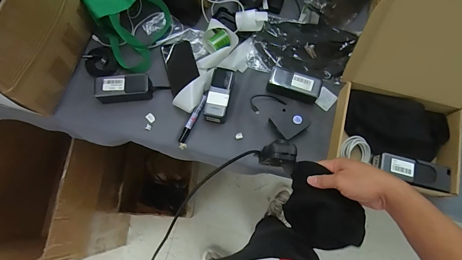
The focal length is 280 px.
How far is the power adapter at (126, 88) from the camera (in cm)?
70.7
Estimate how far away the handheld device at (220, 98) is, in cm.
69.9
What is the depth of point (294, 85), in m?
0.696
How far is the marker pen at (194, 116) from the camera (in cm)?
70.6
